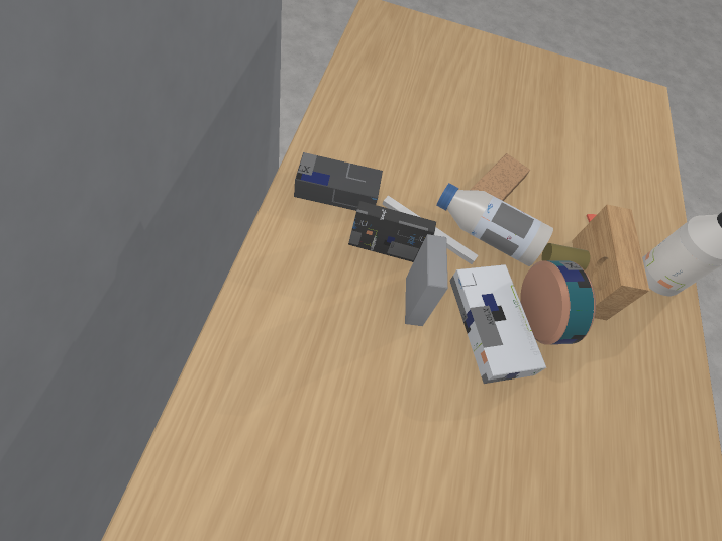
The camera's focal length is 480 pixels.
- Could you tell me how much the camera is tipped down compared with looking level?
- 58°
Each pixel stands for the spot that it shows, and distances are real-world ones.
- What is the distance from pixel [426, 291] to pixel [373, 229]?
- 10.3 centimeters
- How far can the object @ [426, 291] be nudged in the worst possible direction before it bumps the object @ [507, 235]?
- 7.8 centimeters
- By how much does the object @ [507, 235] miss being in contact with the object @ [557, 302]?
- 1.6 centimeters
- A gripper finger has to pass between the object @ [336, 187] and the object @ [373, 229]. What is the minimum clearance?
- 3.5 centimeters
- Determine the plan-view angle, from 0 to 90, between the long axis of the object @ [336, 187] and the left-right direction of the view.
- 9°
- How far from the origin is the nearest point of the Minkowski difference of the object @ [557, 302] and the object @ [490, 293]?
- 0.6 centimeters
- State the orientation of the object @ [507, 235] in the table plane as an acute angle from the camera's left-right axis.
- 30°
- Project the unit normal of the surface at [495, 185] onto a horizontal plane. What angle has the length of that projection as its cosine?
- 90°
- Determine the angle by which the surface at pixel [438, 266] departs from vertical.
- 90°
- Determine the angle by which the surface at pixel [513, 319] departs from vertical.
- 90°
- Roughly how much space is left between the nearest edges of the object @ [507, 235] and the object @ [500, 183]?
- 0.7 centimeters
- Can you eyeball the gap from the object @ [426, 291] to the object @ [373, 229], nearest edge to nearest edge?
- 2.0 centimeters
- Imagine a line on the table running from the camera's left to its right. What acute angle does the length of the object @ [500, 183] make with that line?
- 50°
